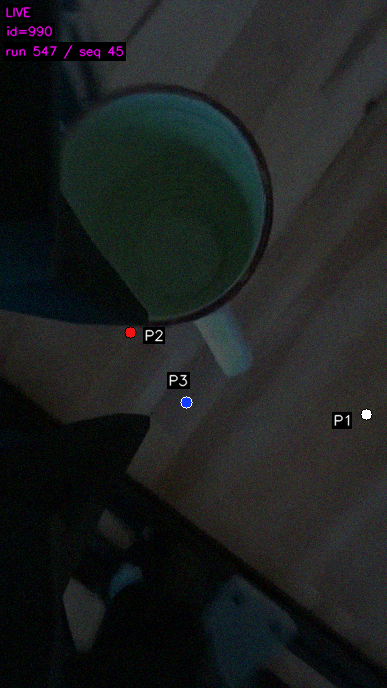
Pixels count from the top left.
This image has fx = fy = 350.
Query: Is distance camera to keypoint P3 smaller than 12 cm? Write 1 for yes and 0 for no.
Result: 0
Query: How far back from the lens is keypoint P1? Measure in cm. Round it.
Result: 22 cm.
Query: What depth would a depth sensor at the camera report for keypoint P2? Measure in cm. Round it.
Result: 22 cm.
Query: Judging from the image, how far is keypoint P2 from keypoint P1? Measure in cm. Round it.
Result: 16 cm.
